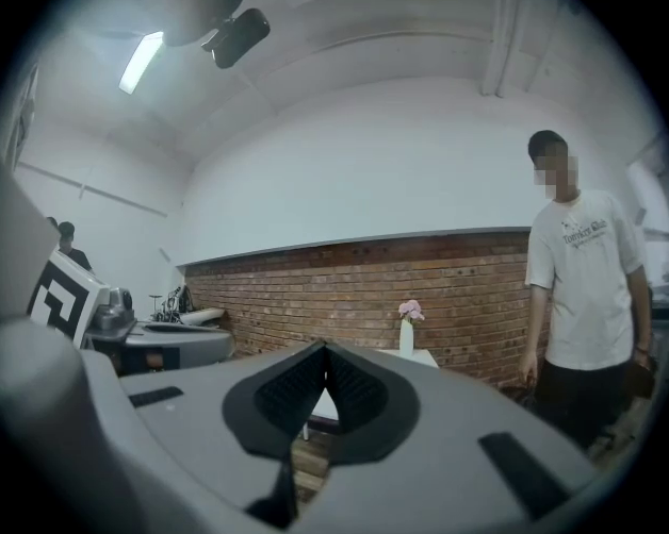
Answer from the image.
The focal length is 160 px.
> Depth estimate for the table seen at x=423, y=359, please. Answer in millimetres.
700 millimetres.
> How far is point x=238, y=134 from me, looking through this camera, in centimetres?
150.5 centimetres.
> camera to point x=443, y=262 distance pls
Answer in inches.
33.3 inches.
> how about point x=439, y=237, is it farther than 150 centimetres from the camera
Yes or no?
No.
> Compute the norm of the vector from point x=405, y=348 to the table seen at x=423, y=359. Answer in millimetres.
109 millimetres.
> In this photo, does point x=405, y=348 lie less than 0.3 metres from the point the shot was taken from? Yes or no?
No.
